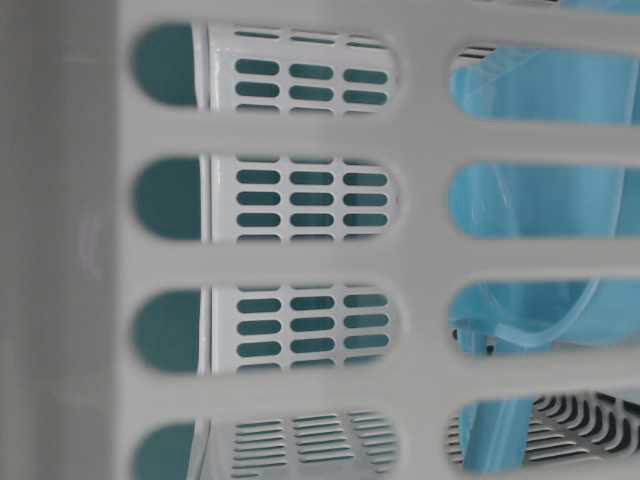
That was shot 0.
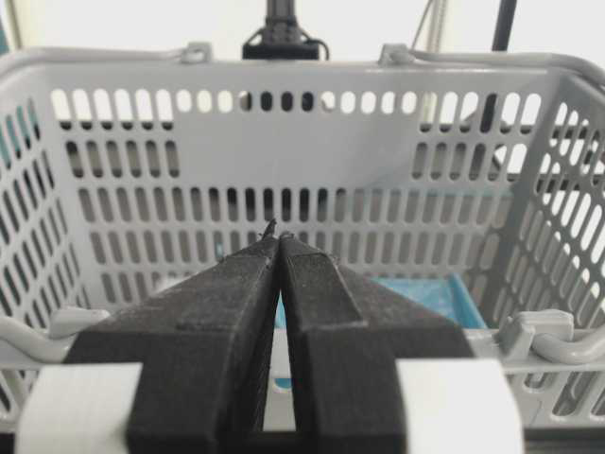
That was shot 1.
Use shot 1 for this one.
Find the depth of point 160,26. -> 96.9 cm
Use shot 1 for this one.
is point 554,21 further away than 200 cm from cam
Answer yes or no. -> no
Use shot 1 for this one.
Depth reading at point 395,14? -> 95.4 cm
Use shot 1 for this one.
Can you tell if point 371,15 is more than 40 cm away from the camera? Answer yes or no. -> yes
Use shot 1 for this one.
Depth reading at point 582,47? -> 103.3 cm
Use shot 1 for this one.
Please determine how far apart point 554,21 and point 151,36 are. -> 67.3 cm
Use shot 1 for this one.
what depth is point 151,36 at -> 97.7 cm
